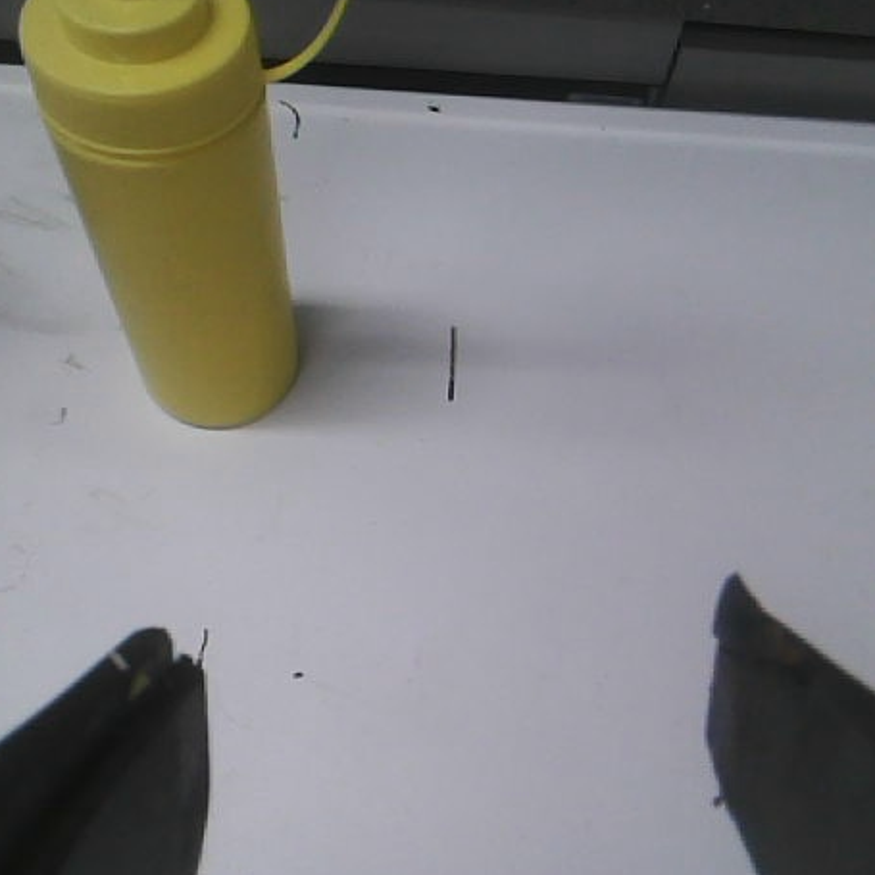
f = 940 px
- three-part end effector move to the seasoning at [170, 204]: Left by 7.7 cm, up by 3.7 cm, forward by 16.9 cm
